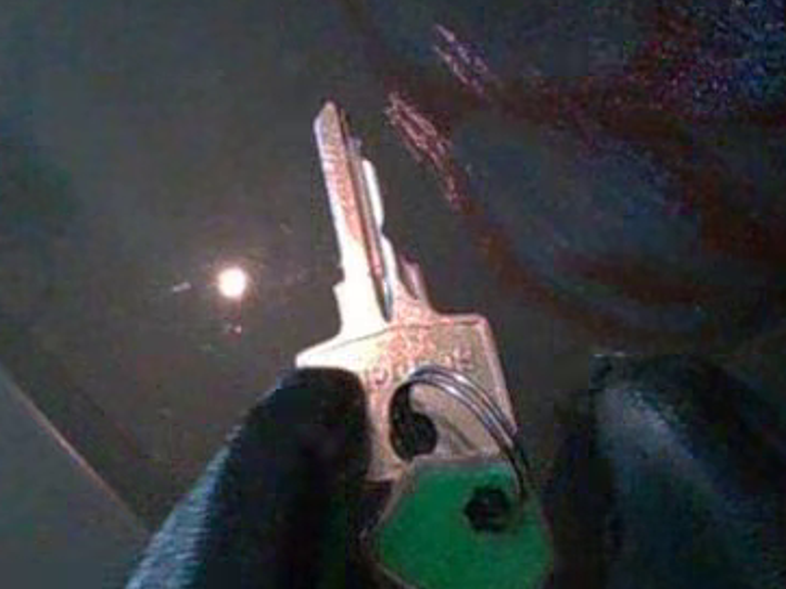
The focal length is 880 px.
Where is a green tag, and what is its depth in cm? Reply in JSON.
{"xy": [454, 537], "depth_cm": 9.8}
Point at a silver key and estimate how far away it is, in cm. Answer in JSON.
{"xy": [394, 335], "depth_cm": 11.0}
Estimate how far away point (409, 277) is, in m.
0.116
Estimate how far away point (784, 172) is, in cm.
12.2
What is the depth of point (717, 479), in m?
0.072
